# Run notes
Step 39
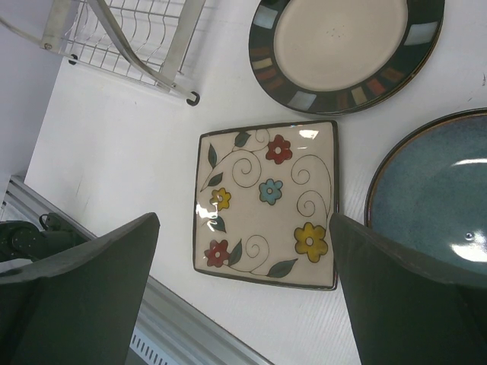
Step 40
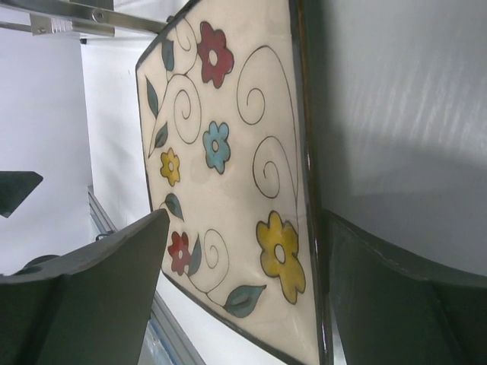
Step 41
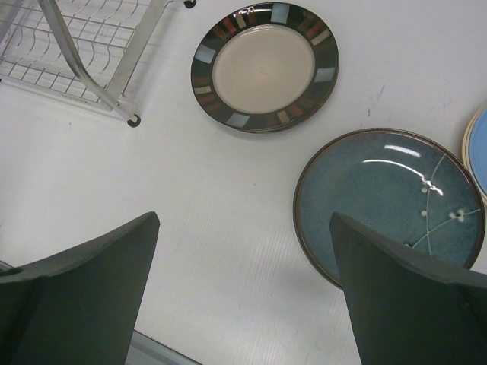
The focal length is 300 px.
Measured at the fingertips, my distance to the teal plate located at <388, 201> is 302 mm.
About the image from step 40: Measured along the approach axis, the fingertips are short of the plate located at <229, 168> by 48 mm.
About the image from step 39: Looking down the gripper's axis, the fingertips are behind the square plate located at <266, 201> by 168 mm.
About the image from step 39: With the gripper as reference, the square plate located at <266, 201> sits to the right.
